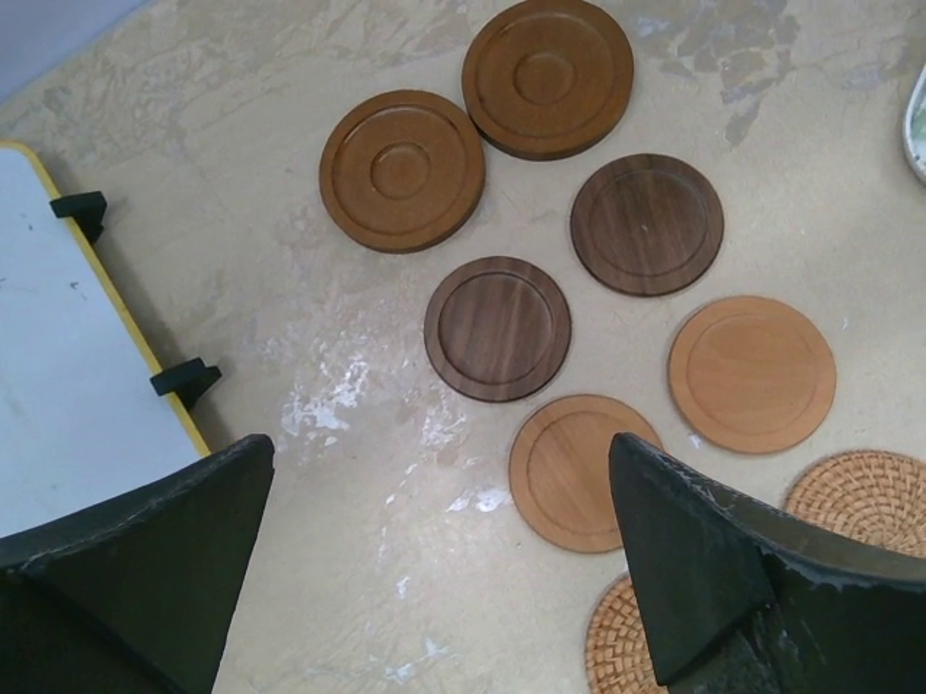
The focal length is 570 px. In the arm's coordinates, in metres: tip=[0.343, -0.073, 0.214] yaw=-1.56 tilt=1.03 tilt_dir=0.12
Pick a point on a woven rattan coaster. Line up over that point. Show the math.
Woven rattan coaster: at (863, 495)
Going straight down, the gripper lands at: (509, 454)
Error right in the picture: about 0.191 m
Error up in the picture: about -0.022 m
Picture right, in the arm's axes = (cos(yaw), sin(yaw)) = (cos(-1.56), sin(-1.56)) = (0.011, -1.000)
Picture up, in the arm's axes = (-sin(yaw), cos(yaw)) = (1.000, 0.011)
Move = error right * picture right + error up * picture up = 0.191 * (0.011, -1.000) + (-0.022) * (1.000, 0.011) = (-0.020, -0.191) m
New position = tip + move = (0.343, -0.073) + (-0.020, -0.191) = (0.323, -0.264) m
Distance to move = sqrt((-0.020)^2 + (-0.191)^2) = 0.192 m
Lined up already (within 0.02 m)? 0.192 >= 0.02, so no
